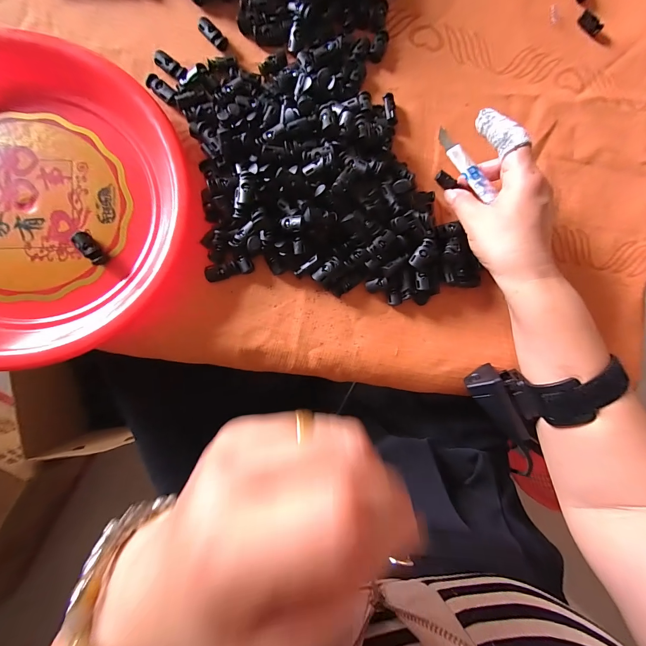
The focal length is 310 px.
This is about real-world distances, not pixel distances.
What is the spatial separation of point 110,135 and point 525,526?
526 millimetres

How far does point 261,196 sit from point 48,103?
205 millimetres

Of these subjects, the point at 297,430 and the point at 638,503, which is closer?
the point at 297,430

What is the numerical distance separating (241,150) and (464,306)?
24.7 cm

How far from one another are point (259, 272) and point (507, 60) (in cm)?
33.9

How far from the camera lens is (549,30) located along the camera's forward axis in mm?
324

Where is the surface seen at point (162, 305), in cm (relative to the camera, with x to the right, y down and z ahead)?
(-12.8, -1.4, 25.4)

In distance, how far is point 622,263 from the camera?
317mm

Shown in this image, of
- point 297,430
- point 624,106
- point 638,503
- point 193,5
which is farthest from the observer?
point 624,106

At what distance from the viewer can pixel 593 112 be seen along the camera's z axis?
0.320 meters

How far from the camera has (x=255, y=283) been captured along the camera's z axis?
0.934ft

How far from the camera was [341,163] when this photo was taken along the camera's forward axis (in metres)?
0.261

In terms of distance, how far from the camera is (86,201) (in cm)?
27.1

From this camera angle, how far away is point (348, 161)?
0.261m

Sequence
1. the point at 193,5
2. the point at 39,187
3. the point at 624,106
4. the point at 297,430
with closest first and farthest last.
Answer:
the point at 297,430 < the point at 39,187 < the point at 193,5 < the point at 624,106

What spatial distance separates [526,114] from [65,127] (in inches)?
17.15

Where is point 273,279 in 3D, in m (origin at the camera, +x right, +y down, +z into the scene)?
(-0.044, -0.040, 0.285)

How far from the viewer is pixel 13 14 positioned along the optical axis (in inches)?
11.19

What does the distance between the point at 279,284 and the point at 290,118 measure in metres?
0.141

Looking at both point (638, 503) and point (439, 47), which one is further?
point (439, 47)

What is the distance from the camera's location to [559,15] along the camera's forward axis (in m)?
0.326

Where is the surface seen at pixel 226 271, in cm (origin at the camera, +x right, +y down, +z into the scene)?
(-8.3, -4.4, 27.5)
